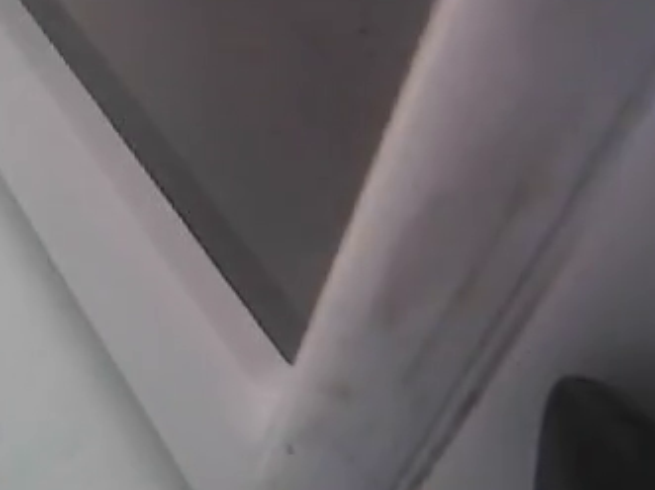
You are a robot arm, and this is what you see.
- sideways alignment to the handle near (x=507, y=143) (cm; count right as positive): +2.3
